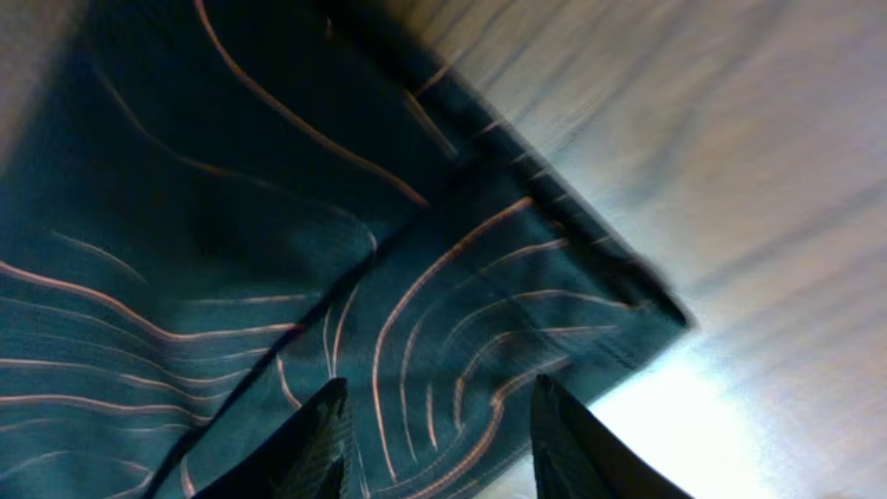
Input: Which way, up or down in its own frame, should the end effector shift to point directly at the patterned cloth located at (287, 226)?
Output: Move the gripper up.
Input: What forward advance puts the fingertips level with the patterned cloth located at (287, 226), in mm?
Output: Something like 24mm.
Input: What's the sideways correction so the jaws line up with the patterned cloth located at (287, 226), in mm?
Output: That's 35mm left.
